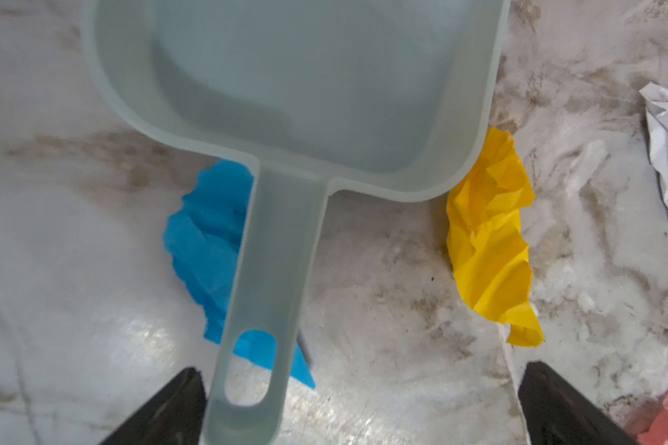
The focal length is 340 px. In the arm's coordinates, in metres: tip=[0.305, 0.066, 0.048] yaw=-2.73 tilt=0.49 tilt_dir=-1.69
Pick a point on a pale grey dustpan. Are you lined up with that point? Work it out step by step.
Pale grey dustpan: pixel (296, 12)
Where the gripper would land: (330, 329)
Error right in the image ~ -0.013 m
Error up in the image ~ 0.111 m
Image right, in the arm's axes = (cos(yaw), sin(yaw)) = (cos(-2.73), sin(-2.73)) = (-0.916, -0.400)
Image up, in the arm's axes = (-sin(yaw), cos(yaw)) = (0.400, -0.916)
Move = error right * image right + error up * image up = -0.013 * (-0.916, -0.400) + 0.111 * (0.400, -0.916) = (0.056, -0.096) m
New position = tip + move = (0.305, 0.066) + (0.056, -0.096) = (0.361, -0.030) m
Distance to move = sqrt(0.056**2 + (-0.096)**2) = 0.111 m
Lined up (within 0.02 m)? 0.111 >= 0.02, so no
